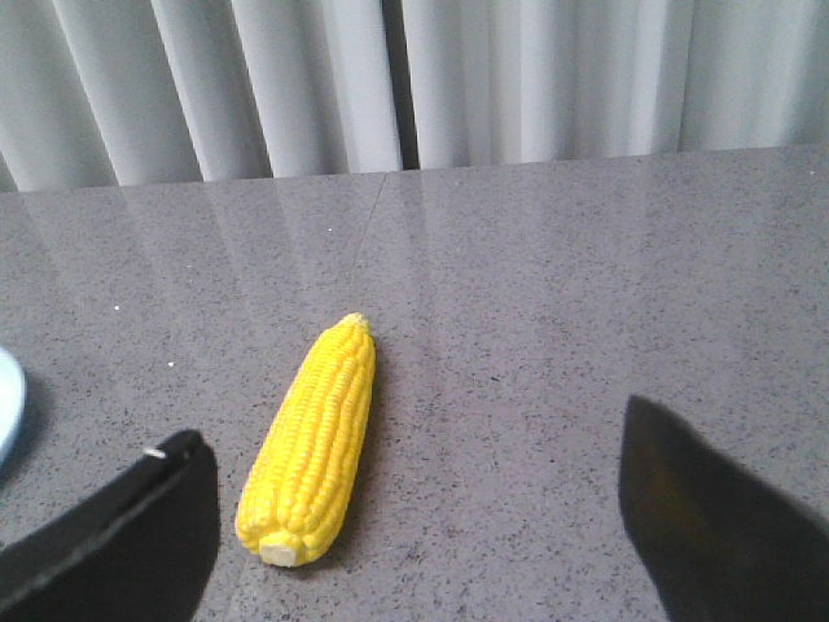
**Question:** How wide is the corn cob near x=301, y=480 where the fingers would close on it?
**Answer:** 48 millimeters

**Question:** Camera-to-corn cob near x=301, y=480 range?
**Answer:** 302 millimeters

